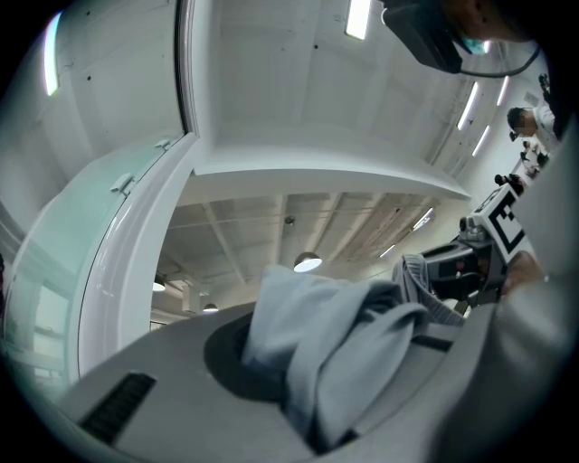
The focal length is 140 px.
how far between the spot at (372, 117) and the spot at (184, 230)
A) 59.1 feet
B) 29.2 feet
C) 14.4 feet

C)

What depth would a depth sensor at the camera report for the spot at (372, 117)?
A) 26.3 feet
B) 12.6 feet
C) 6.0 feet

C)

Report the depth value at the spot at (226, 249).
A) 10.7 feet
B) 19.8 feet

A)

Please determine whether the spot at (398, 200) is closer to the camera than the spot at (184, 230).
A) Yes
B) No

B)

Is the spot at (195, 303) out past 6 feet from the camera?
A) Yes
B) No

A)

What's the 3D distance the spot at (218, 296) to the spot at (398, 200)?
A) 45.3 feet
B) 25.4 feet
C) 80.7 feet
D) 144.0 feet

B)

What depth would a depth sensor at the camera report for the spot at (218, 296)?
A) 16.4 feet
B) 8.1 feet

A)

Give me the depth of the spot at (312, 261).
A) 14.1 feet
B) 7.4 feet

B)

